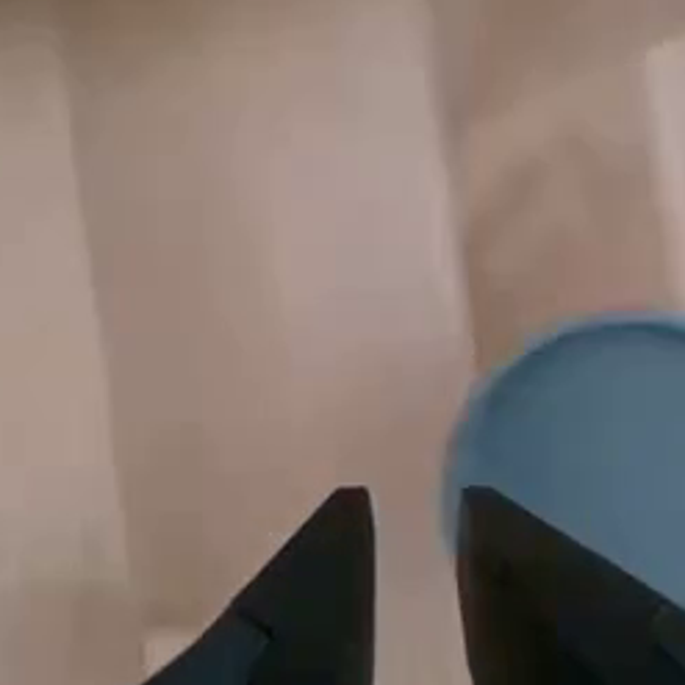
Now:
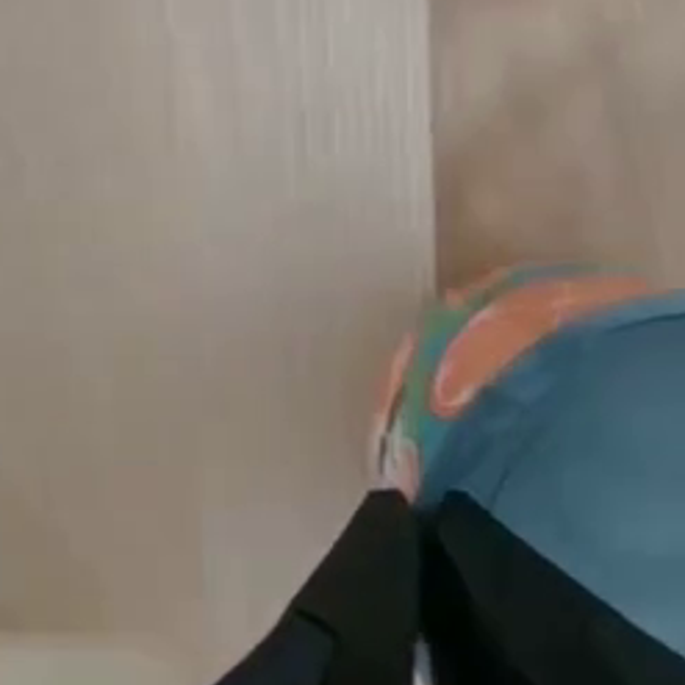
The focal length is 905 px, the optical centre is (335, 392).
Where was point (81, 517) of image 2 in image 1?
[219, 530]
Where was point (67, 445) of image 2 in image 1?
[206, 476]
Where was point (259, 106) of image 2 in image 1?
[324, 214]
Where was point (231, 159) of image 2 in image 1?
[307, 254]
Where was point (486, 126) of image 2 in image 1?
[491, 205]
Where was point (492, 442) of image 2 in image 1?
[480, 409]
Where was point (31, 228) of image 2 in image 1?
[172, 320]
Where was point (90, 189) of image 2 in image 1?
[210, 288]
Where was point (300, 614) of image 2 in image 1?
on the gripper
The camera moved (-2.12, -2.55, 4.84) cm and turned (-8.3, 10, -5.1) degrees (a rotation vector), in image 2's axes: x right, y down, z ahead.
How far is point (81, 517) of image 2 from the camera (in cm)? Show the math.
In image 1: (219, 530)
Lens distortion: small
With the camera's turn undone = (219, 530) rotated by (8.3, -10, 5.1) degrees = (49, 382)
Shift in y = 382 - 517 = -135 px
Pixels from centre = 382 - 392 = -10 px
Depth = (focal length * move down - pixels from centre * move ahead) / shift = (905 * (-2.55) - (-10) * 4.84) / (-135) = (-2307.75 - (-48.4)) / (-135) = -2259.35 / (-135) = 16.7 cm
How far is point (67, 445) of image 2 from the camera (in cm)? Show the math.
In image 1: (206, 476)
Lens distortion: small
With the camera's turn undone = (206, 476) rotated by (8.3, -10, 5.1) degrees = (38, 326)
Shift in y = 326 - 445 = -119 px
Pixels from centre = 326 - 392 = -66 px
Depth = (focal length * move down - pixels from centre * move ahead) / shift = (905 * (-2.55) - (-66) * 4.84) / (-119) = (-2307.75 - (-319.44)) / (-119) = -1988.31 / (-119) = 16.7 cm
